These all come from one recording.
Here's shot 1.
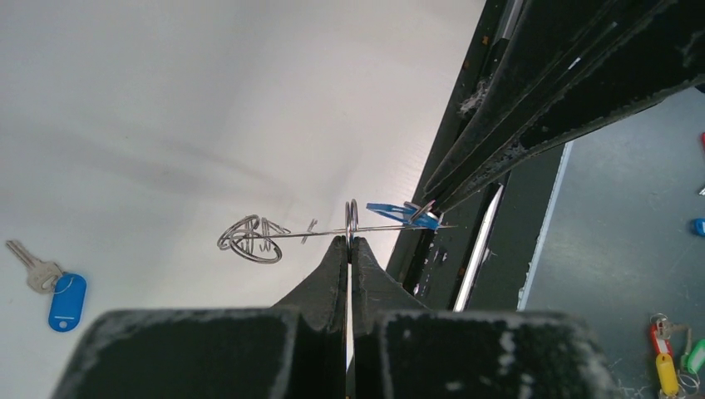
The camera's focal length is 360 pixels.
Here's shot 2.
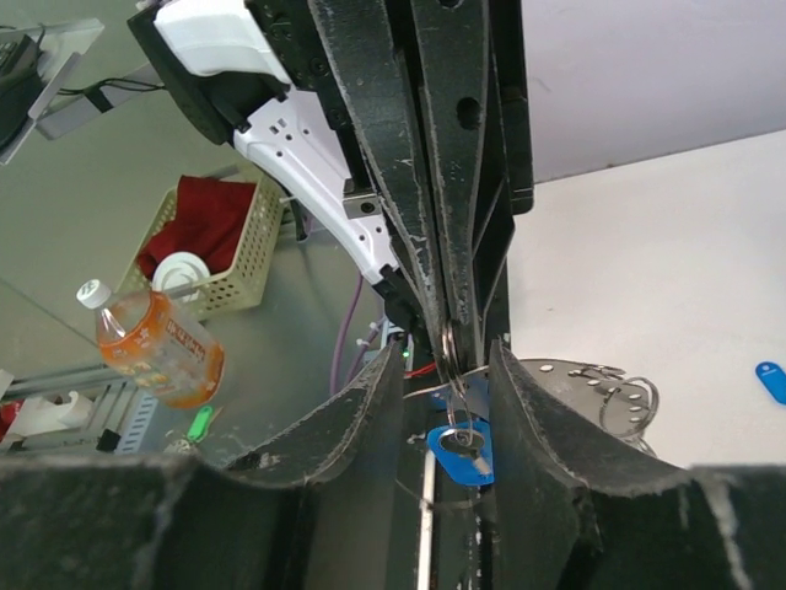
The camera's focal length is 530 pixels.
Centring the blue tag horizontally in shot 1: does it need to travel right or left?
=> right
